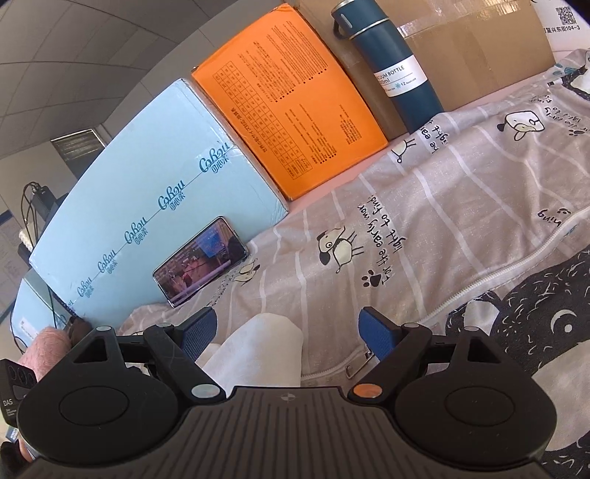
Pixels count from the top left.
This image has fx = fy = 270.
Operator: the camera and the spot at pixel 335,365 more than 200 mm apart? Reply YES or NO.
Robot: NO
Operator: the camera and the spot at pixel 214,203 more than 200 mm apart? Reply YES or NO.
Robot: YES
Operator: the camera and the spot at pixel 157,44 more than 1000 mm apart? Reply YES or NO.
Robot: YES
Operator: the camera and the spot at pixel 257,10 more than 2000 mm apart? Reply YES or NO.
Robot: YES
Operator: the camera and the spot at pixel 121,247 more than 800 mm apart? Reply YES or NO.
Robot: NO
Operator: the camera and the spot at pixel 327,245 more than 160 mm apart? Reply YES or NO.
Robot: YES
